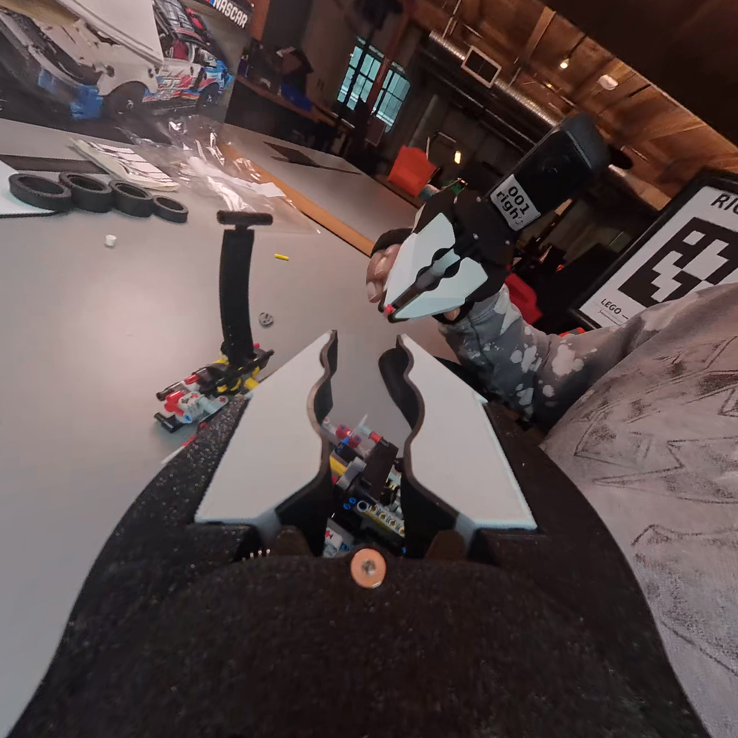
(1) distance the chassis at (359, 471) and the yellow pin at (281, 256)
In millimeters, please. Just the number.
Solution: 390
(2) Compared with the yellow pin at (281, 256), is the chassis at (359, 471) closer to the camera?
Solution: Yes
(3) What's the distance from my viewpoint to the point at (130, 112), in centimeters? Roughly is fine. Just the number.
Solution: 49
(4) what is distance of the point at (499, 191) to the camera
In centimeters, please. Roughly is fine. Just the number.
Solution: 26
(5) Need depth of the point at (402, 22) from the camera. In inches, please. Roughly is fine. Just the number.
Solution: 171
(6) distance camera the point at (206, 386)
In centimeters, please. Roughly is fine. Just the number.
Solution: 20
